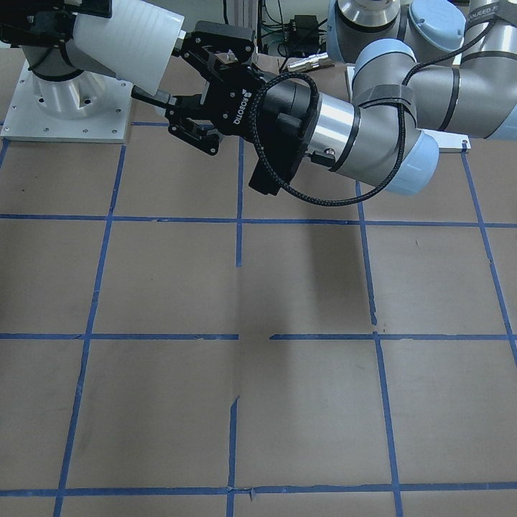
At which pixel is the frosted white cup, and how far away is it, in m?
(134, 44), 0.448 m
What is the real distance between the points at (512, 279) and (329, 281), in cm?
34.6
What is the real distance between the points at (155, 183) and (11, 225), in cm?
27.8
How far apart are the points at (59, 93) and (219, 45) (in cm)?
68.7
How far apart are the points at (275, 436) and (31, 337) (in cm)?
43.6
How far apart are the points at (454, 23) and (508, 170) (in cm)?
32.5
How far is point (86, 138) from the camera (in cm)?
104.1
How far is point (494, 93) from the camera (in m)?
0.581
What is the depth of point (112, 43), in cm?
44.7
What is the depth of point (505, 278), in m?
0.936
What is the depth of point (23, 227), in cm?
94.1
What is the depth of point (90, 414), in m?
0.776
